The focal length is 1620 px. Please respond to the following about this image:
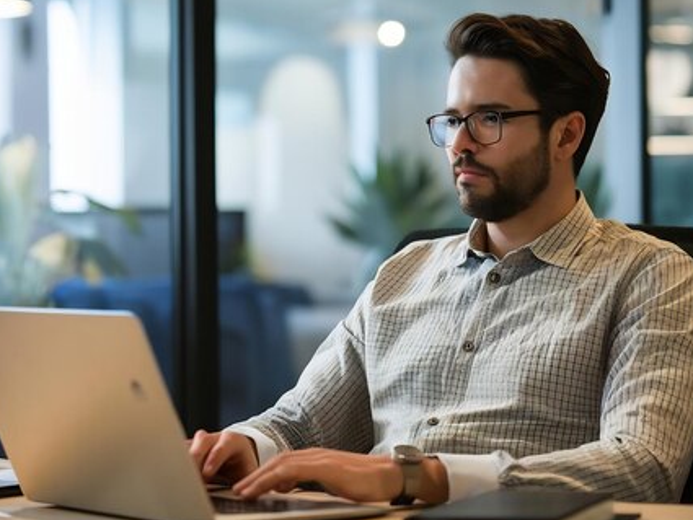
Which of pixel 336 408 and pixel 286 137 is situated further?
pixel 286 137

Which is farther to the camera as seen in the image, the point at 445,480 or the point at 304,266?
the point at 304,266

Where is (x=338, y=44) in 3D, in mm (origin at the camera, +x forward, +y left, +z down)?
(4497, 23, -599)

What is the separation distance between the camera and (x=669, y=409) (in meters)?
2.21

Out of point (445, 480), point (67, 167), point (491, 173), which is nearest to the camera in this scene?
point (445, 480)

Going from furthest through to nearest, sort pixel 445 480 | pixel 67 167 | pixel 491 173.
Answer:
pixel 67 167 > pixel 491 173 > pixel 445 480

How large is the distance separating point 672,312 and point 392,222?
2.29 metres

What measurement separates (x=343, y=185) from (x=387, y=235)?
0.63ft

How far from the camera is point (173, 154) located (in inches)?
168

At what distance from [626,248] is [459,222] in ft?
6.98

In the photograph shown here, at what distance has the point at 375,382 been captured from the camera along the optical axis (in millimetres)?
2554

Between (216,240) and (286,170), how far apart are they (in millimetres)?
293

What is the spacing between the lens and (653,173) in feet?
15.2

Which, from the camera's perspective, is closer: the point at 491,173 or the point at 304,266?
the point at 491,173

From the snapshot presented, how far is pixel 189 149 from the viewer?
426 cm

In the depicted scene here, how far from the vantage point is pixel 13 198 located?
4167mm

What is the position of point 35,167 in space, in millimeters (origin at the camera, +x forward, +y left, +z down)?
(4193, 803, -240)

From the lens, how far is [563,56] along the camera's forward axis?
101 inches

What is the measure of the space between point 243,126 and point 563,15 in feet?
3.34

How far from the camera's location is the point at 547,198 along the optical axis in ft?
8.43

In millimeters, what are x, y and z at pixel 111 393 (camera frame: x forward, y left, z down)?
(1811, 262, 149)

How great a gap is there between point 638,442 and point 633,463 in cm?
4

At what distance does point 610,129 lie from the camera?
4.73 metres
